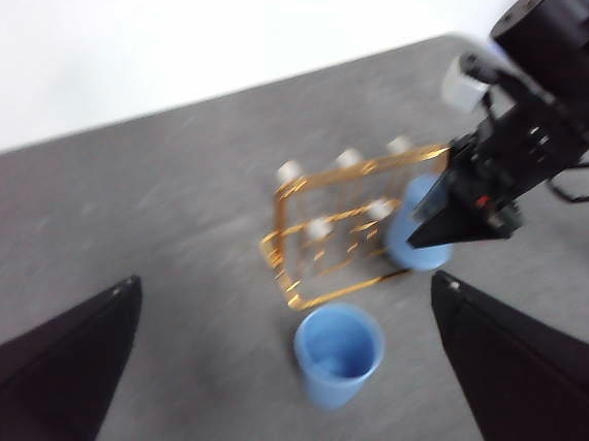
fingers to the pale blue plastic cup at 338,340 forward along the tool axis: 32.5 centimeters
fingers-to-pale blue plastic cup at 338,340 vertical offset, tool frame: down 27.0 centimeters
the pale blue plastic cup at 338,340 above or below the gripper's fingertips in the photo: below
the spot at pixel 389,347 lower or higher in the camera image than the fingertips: lower
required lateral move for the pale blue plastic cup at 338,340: right
